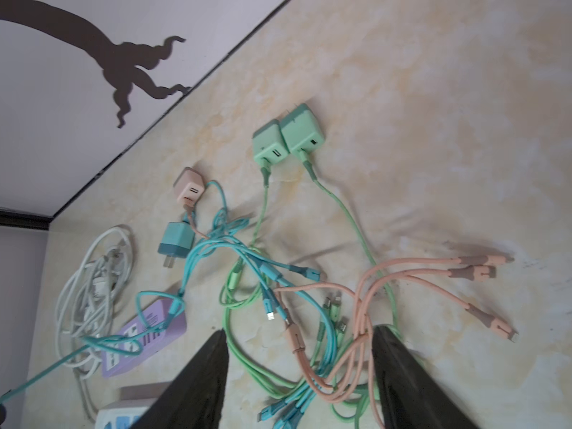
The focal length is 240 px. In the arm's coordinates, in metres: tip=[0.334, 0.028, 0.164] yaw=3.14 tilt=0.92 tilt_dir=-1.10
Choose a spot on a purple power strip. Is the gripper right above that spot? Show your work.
Purple power strip: pixel (117, 364)
Spot straight below the gripper: (383, 311)
Offset right in the picture ≈ -0.371 m
Offset up in the picture ≈ -0.076 m
Picture right, in the arm's axes = (cos(yaw), sin(yaw)) = (cos(3.14), sin(3.14)) = (-1.000, 0.002)
Picture up, in the arm's axes = (-sin(yaw), cos(yaw)) = (-0.002, -1.000)
Move = offset right × picture right + offset up × picture up = -0.371 × (-1.000, 0.002) + (-0.076) × (-0.002, -1.000) = (0.371, 0.075) m
New position = tip + move = (0.334, 0.028) + (0.371, 0.075) = (0.705, 0.103) m
Length of the move = √(0.371² + 0.075²) = 0.379 m
Lined up (within 0.02 m)? 0.379 ≥ 0.02, so no
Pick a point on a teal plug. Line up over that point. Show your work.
Teal plug: pixel (179, 236)
Spot straight below the gripper: (383, 311)
Offset right in the picture ≈ -0.268 m
Offset up in the picture ≈ 0.088 m
Picture right, in the arm's axes = (cos(yaw), sin(yaw)) = (cos(3.14), sin(3.14)) = (-1.000, 0.002)
Picture up, in the arm's axes = (-sin(yaw), cos(yaw)) = (-0.002, -1.000)
Move = offset right × picture right + offset up × picture up = -0.268 × (-1.000, 0.002) + 0.088 × (-0.002, -1.000) = (0.268, -0.089) m
New position = tip + move = (0.334, 0.028) + (0.268, -0.089) = (0.602, -0.061) m
Length of the move = √(0.268² + (-0.089)²) = 0.282 m
Already lined up (within 0.02 m)? 0.282 ≥ 0.02, so no
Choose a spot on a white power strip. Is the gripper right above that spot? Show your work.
White power strip: pixel (122, 413)
Spot straight below the gripper: (383, 311)
Offset right in the picture ≈ -0.344 m
Offset up in the picture ≈ -0.127 m
Picture right, in the arm's axes = (cos(yaw), sin(yaw)) = (cos(3.14), sin(3.14)) = (-1.000, 0.002)
Picture up, in the arm's axes = (-sin(yaw), cos(yaw)) = (-0.002, -1.000)
Move = offset right × picture right + offset up × picture up = -0.344 × (-1.000, 0.002) + (-0.127) × (-0.002, -1.000) = (0.344, 0.126) m
New position = tip + move = (0.334, 0.028) + (0.344, 0.126) = (0.678, 0.154) m
Length of the move = √(0.344² + 0.126²) = 0.366 m
Lined up (within 0.02 m)? 0.366 ≥ 0.02, so no
